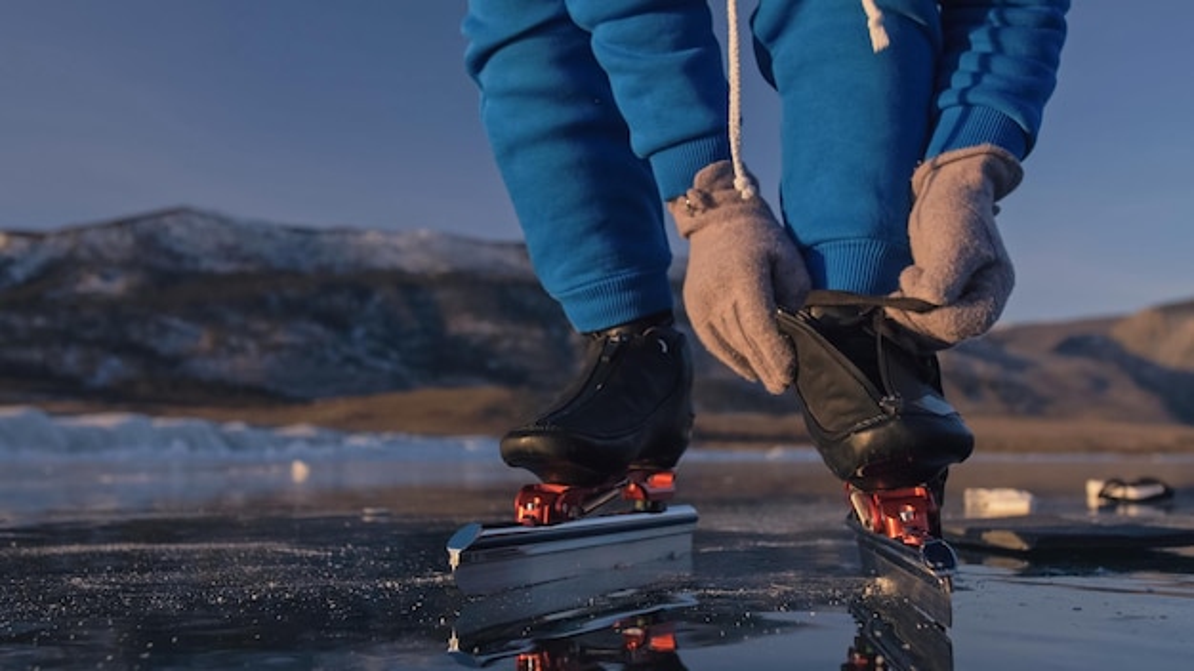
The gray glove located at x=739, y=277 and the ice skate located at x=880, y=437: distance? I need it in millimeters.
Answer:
151 millimeters
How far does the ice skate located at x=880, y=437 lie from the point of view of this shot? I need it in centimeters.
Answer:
104.9 centimeters
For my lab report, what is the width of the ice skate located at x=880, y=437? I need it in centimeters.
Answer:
9.6 centimeters
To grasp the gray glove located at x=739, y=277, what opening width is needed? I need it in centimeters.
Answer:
8.8 centimeters
